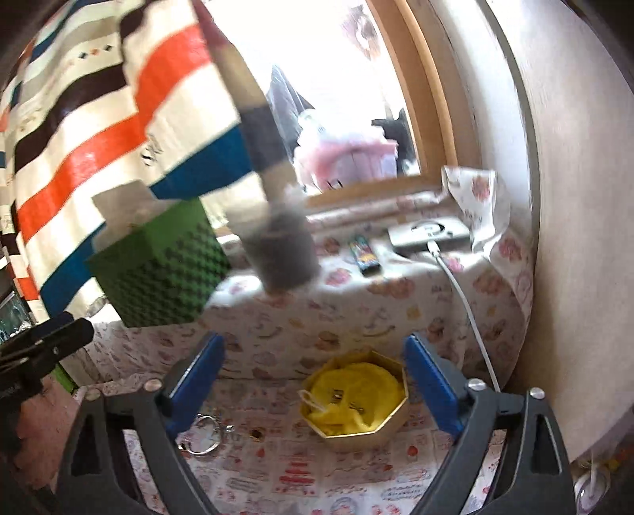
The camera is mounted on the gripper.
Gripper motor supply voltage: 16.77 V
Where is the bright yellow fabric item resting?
It is inside the open gold-coloured box with angled sides.

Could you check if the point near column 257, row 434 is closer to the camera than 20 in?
yes

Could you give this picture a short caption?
A gripper reaches toward a small open box and trinkets on a patterned cloth beside a curtained window.

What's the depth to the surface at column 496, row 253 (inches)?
7.9 in

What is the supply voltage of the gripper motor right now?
16.77 V

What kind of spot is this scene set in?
A cloth-covered surface by a window

